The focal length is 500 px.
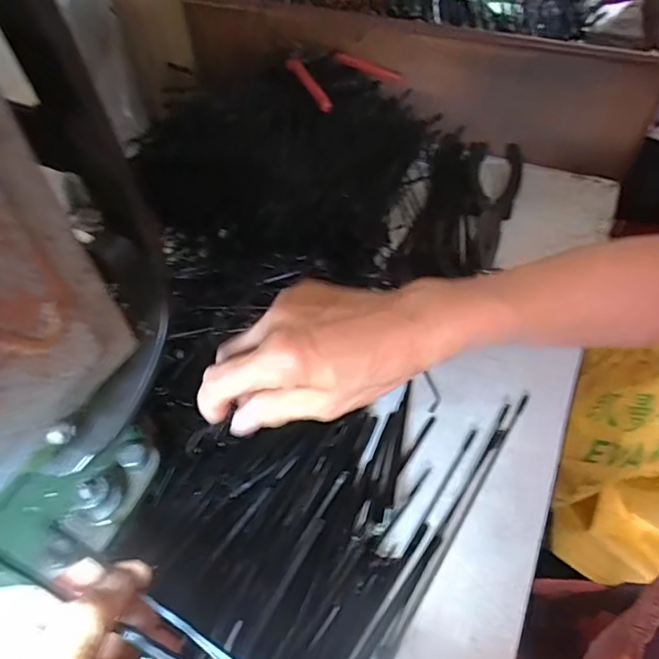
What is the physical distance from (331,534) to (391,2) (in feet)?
2.388

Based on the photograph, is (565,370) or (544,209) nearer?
(565,370)

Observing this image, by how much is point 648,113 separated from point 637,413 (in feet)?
1.174

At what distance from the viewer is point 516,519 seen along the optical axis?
0.299m

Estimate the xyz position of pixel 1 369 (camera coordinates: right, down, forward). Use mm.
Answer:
(-100, 12, 151)

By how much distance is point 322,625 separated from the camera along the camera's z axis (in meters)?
0.263

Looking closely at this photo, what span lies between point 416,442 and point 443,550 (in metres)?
0.071

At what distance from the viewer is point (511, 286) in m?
0.265

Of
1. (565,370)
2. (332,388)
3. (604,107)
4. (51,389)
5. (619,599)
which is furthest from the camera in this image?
(604,107)

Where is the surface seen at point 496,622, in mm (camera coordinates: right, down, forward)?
(90, 157, 265)

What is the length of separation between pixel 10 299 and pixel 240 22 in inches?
20.84

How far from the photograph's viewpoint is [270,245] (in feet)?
1.382

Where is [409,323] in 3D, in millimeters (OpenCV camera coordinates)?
(39, -3, 242)

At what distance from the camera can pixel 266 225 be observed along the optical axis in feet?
1.389

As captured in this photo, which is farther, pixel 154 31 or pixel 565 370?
pixel 154 31

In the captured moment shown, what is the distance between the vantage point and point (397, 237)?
18.16 inches

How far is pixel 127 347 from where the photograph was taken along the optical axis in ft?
0.670

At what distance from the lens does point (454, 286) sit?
0.264 metres

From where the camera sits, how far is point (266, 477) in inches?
12.35

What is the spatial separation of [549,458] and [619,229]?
713 millimetres

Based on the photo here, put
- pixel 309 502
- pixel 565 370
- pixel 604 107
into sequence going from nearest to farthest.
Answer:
pixel 309 502, pixel 565 370, pixel 604 107

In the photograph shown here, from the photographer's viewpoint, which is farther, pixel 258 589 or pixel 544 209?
pixel 544 209

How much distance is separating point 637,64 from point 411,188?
0.714 feet
